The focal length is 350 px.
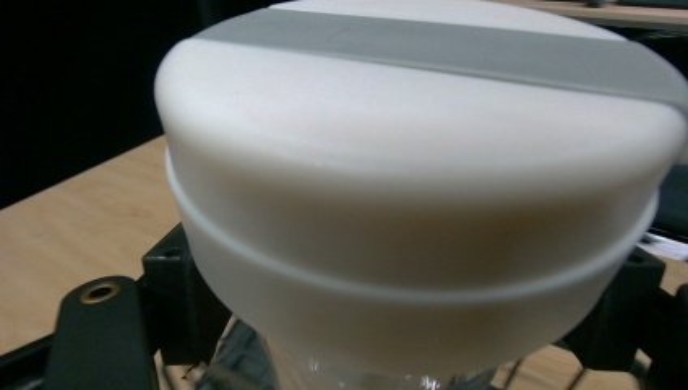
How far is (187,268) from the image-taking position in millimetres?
70

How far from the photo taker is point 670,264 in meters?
0.366

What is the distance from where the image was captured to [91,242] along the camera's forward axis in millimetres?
368

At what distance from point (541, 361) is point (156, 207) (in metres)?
0.422

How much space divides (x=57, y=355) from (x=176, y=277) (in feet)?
0.070

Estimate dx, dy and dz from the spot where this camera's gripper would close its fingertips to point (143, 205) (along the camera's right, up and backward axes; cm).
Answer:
(-25.0, -0.3, -31.1)

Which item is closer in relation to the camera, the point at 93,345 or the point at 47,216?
the point at 93,345

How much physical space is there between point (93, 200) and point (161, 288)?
44.8 cm

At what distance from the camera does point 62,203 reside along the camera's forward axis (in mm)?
422

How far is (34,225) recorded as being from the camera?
1.278 feet

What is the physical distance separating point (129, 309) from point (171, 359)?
2.2 cm

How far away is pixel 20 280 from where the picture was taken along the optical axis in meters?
0.326

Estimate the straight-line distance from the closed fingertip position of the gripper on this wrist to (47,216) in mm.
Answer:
451

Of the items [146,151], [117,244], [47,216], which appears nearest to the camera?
[117,244]

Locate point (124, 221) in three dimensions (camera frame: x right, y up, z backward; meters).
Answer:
(-0.249, -0.029, -0.398)

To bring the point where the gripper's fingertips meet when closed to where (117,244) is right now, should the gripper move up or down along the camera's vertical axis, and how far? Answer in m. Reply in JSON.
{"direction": "down", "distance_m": 0.043}

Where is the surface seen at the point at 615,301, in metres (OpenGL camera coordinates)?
(0.055, -0.021, -0.070)

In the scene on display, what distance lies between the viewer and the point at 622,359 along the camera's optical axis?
0.074m

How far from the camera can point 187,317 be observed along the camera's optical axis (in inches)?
2.85

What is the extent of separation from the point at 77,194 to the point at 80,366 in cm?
48.9

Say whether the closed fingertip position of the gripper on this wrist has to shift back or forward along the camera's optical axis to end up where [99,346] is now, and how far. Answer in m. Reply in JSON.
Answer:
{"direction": "back", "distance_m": 0.059}

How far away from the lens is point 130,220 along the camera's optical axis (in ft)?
1.314

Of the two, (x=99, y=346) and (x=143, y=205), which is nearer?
(x=99, y=346)

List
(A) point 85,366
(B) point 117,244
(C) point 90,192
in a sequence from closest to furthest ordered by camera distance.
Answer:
(A) point 85,366, (B) point 117,244, (C) point 90,192

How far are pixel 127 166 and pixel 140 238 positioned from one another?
0.564ft

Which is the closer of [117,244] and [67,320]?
[67,320]

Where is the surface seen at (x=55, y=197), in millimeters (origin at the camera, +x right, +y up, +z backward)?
(-354, -2, -432)
